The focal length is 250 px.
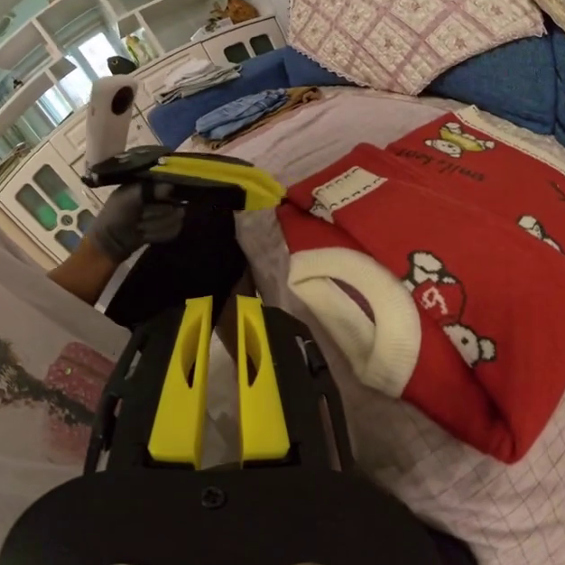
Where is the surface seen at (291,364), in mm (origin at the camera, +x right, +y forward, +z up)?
(4, 83, -27)

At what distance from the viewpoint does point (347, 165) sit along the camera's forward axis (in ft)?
0.952

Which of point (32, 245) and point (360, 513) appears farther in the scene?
point (32, 245)

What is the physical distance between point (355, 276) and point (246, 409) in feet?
0.567

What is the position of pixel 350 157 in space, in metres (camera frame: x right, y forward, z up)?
(0.090, 0.299, 0.157)

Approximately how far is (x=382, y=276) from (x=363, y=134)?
1.005 ft

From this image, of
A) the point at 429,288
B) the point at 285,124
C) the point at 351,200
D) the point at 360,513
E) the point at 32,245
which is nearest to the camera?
the point at 360,513

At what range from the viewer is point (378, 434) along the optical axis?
15.0cm

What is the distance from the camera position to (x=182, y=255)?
0.361 metres

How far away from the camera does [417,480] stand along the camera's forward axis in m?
0.120

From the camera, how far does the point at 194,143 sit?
0.719 metres

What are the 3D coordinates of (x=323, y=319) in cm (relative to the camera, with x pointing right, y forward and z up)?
(3.5, 21.2, -3.1)

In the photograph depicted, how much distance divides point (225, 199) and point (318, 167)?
0.751 feet

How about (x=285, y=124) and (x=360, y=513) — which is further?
(x=285, y=124)

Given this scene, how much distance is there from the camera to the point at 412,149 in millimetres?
310

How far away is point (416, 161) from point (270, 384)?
1.118 feet

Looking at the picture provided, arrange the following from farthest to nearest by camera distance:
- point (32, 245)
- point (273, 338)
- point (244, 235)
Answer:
point (32, 245)
point (244, 235)
point (273, 338)

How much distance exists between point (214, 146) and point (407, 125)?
468mm

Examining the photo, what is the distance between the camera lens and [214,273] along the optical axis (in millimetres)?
380

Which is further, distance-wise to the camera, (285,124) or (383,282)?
(285,124)

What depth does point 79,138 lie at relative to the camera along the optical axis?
2.637 ft

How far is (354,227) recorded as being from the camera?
234mm

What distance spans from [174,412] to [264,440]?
2.7 centimetres
